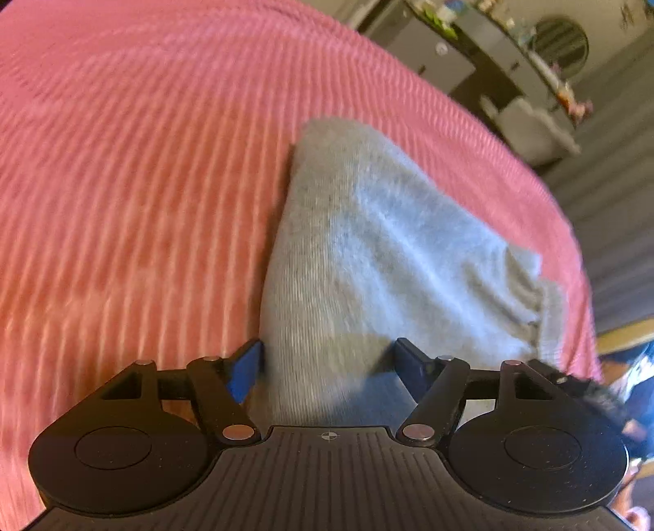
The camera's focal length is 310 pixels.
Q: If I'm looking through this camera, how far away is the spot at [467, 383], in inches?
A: 3.3 in
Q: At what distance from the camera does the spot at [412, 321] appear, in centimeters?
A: 16.9 cm
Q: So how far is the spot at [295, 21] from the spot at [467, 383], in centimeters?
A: 42.3 cm
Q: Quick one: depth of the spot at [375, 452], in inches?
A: 2.2 in
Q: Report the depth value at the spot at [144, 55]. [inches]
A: 6.8 in
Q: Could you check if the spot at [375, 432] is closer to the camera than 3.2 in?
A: yes
